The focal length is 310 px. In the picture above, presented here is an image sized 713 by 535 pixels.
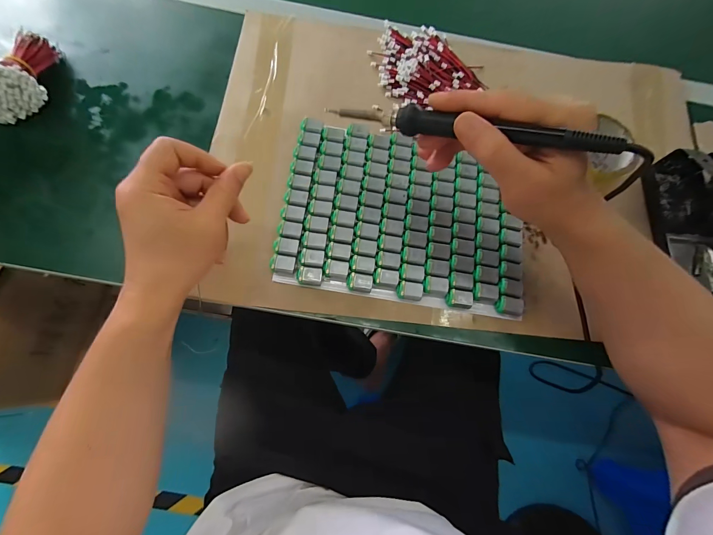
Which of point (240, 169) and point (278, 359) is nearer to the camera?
point (240, 169)

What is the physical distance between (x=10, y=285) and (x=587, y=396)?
4.939 ft

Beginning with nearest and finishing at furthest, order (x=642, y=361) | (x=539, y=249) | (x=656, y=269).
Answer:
1. (x=656, y=269)
2. (x=642, y=361)
3. (x=539, y=249)

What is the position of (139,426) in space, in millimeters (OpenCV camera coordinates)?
(-177, 130, 255)

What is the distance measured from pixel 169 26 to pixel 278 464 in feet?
2.13

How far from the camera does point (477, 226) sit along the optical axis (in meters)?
0.36

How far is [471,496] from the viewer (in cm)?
44.2

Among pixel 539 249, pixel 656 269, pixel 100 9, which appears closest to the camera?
pixel 656 269

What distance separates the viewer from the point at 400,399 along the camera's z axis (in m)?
0.52

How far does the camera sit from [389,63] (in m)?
0.43

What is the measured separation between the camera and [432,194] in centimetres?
36.6

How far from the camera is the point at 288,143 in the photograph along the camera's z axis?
389mm

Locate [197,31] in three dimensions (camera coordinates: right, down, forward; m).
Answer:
(-0.218, -0.323, 0.428)

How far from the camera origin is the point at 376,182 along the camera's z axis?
1.195 feet

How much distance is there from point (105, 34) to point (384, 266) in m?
0.48

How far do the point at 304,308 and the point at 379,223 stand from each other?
12.3 centimetres

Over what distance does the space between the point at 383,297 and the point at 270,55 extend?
0.36 meters

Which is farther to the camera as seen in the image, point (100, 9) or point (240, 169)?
point (100, 9)

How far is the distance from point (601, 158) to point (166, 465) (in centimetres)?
125.1

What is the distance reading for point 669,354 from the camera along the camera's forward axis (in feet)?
0.81

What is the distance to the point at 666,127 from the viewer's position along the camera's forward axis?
0.43 m

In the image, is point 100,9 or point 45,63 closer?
point 45,63

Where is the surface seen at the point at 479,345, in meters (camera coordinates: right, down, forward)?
(0.134, 0.085, 0.340)
